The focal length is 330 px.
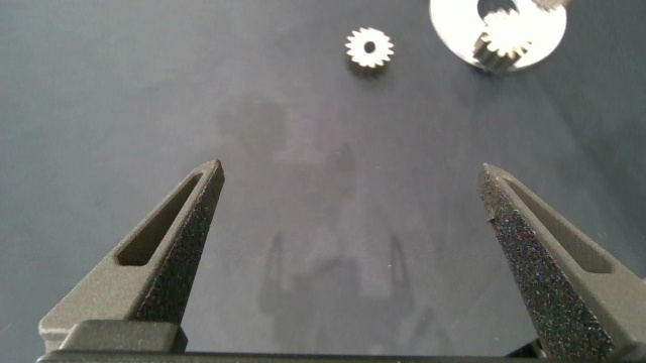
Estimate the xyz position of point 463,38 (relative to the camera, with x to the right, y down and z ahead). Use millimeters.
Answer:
(144, -146, 333)

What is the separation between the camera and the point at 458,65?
33.2cm

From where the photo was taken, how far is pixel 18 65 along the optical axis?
1.069 feet

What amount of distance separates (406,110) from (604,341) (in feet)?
0.904

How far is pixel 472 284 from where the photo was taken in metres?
0.290

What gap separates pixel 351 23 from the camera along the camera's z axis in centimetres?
33.9

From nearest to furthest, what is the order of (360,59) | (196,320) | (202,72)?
(196,320)
(360,59)
(202,72)

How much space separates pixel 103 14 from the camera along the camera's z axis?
33.9cm

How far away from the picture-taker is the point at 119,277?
0.072 meters

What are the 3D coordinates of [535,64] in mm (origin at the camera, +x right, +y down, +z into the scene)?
(219, -120, 334)

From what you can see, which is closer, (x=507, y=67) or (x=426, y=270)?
(x=426, y=270)

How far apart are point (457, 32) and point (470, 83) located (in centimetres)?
5.5

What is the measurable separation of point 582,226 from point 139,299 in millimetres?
365

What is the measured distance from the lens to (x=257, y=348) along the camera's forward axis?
27.8 cm

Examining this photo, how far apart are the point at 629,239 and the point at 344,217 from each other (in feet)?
0.864

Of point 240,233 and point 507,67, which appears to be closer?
point 240,233

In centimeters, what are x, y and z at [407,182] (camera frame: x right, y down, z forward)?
(7.9, 0.1, 30.8)

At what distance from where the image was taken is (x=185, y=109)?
1.046ft

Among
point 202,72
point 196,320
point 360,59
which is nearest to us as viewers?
point 196,320

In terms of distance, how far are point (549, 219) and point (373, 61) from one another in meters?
0.245

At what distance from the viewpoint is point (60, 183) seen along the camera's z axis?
0.302 m

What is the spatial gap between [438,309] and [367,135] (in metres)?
0.169

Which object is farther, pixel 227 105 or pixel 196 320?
pixel 227 105
